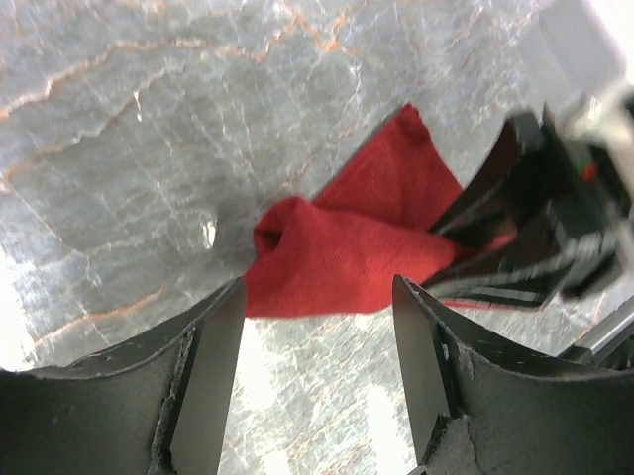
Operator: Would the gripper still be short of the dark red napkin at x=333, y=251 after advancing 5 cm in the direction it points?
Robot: No
